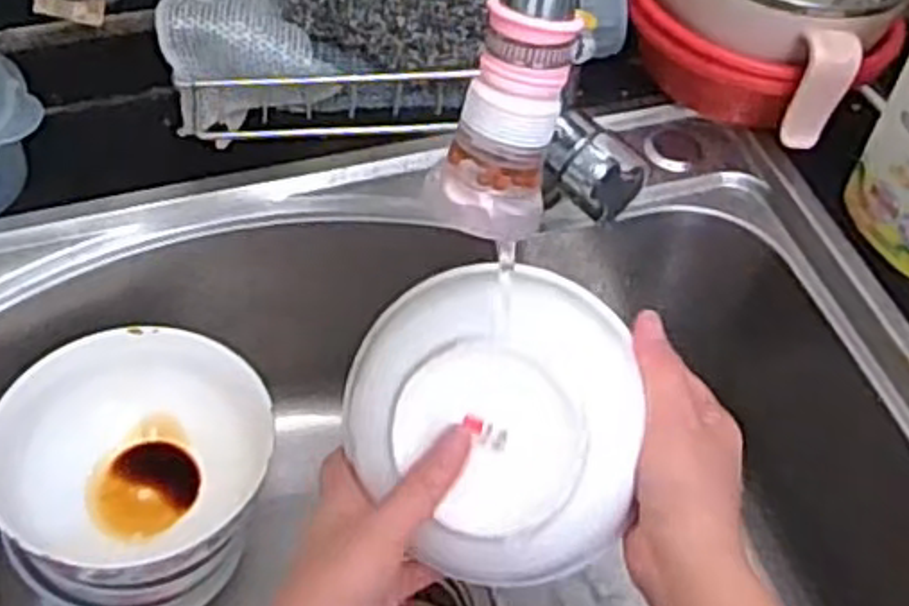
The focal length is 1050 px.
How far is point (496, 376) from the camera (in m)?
0.45
